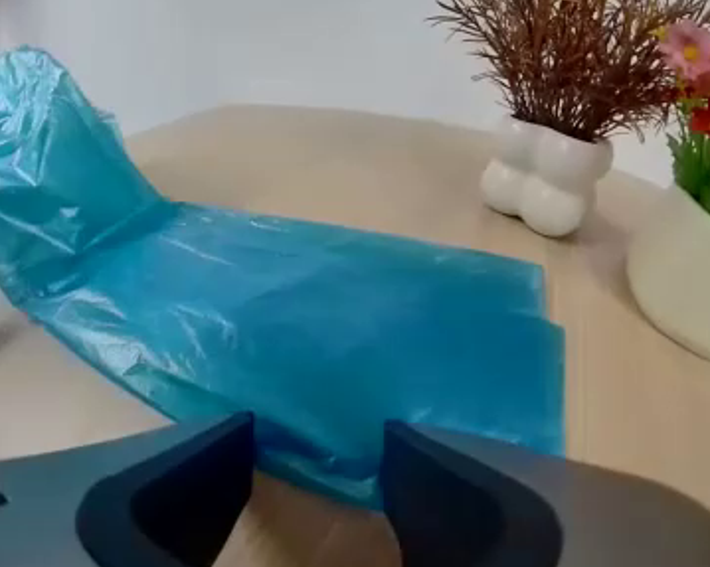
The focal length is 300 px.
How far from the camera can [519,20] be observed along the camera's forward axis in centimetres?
15.7

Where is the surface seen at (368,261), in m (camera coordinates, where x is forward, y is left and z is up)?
(0.161, -0.008, 0.012)

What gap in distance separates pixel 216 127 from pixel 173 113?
1.804 feet

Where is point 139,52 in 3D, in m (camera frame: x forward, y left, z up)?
(0.702, 0.729, 0.813)

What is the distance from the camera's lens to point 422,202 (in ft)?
0.858

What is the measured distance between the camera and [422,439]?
0.260 ft

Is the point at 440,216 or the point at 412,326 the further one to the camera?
the point at 440,216

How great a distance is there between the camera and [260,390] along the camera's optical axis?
4.56 inches

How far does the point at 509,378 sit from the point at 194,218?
0.214 m

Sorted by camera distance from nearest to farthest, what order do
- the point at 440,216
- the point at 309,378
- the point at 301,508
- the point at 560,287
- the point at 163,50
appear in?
1. the point at 301,508
2. the point at 309,378
3. the point at 560,287
4. the point at 440,216
5. the point at 163,50

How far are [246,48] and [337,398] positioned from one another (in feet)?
2.682

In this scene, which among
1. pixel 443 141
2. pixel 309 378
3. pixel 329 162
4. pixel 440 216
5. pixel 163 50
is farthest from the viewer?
pixel 163 50

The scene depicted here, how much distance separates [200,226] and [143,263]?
47 millimetres

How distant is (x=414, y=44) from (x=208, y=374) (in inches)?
23.84

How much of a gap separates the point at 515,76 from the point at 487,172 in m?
0.084

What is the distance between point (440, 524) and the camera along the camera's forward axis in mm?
64

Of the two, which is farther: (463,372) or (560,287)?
(560,287)

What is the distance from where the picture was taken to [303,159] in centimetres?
34.0

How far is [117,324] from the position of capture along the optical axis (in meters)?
0.124

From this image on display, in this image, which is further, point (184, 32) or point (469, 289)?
point (184, 32)

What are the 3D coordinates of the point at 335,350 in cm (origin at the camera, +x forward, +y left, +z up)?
(12.8, 0.8, -2.9)

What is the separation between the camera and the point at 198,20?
568 millimetres

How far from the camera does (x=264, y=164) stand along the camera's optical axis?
324 mm
